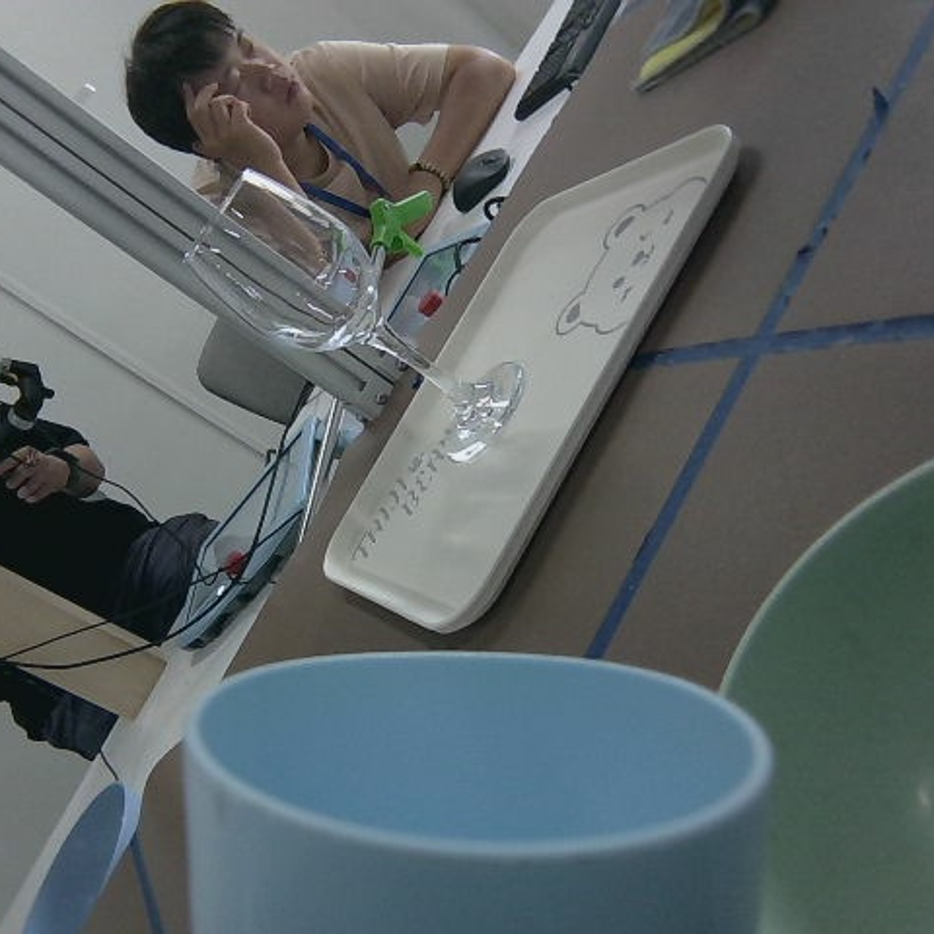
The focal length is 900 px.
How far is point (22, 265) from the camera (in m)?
2.387
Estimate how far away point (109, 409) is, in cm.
248.2
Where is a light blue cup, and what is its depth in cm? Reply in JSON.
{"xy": [405, 792], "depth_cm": 16.1}
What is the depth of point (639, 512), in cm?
37.3
